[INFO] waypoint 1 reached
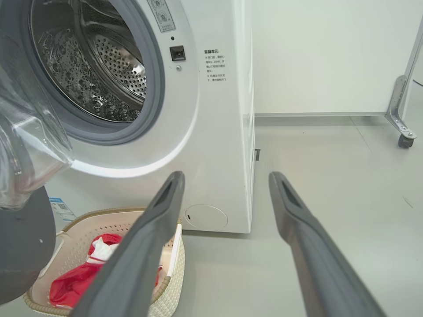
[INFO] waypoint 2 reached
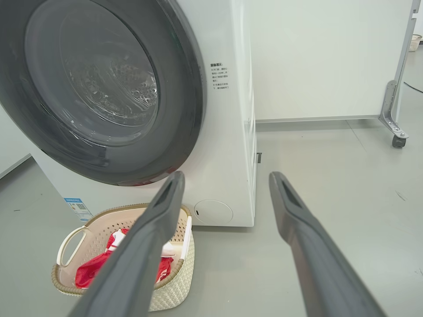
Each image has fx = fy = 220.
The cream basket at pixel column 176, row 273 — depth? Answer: 387 millimeters or so.
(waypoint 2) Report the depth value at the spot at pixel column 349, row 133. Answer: Looks like 952 millimeters.
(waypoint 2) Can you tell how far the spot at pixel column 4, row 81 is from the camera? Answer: 426 millimeters or so.
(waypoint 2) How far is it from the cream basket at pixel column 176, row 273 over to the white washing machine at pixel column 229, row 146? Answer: 256 millimeters
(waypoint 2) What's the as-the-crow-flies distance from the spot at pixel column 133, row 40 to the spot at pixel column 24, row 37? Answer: It comes to 221 millimeters.
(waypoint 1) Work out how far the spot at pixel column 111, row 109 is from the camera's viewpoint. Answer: Approximately 663 millimeters.
